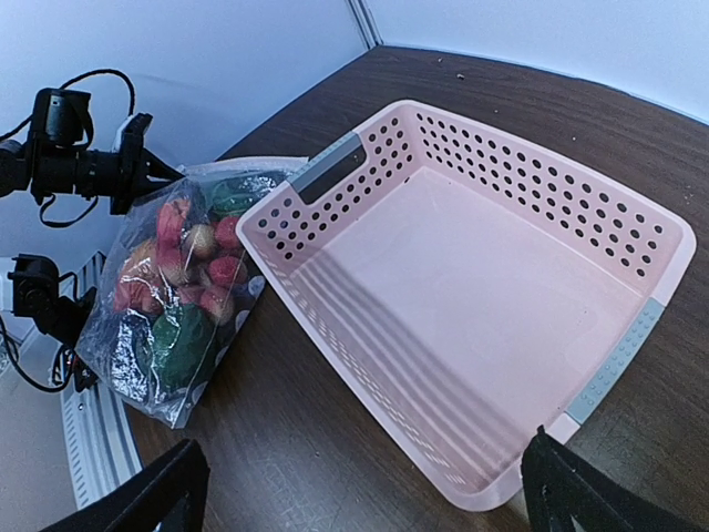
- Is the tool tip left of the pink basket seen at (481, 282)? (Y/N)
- Y.
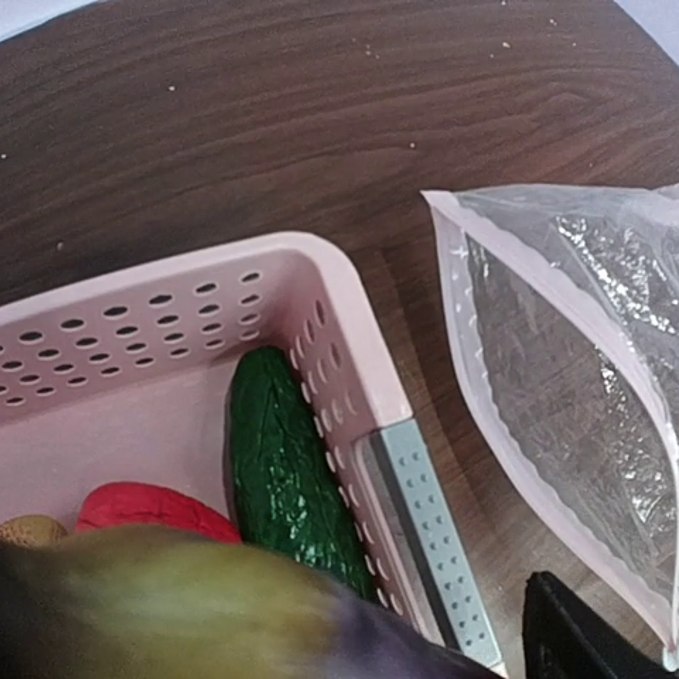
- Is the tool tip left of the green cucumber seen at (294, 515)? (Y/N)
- N.
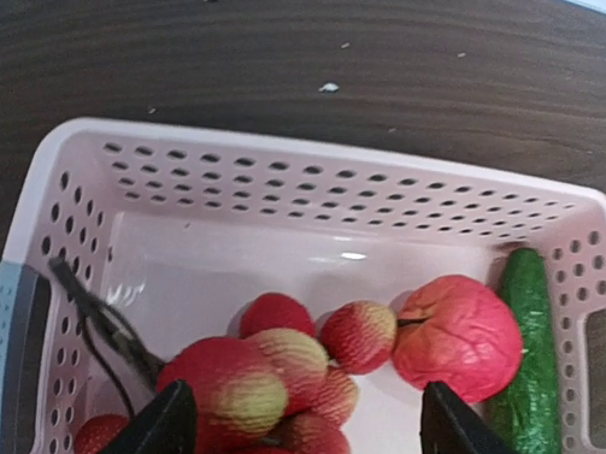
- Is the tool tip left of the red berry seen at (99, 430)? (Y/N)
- N.
